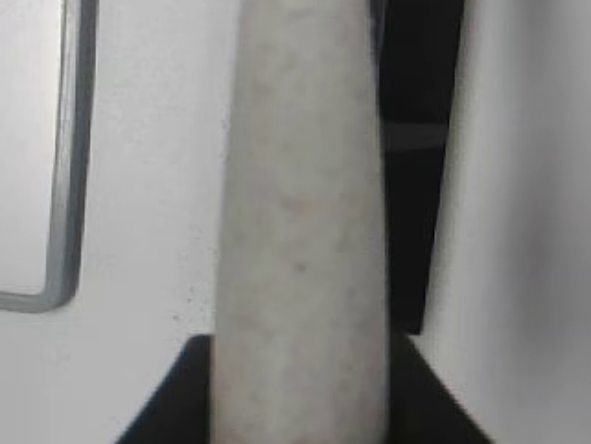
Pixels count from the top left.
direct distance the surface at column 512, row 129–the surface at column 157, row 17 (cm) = 14
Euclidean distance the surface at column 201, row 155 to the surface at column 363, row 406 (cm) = 27
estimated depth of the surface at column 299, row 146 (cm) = 9
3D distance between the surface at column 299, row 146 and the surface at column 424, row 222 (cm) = 26
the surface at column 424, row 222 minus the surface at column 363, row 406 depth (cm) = 25
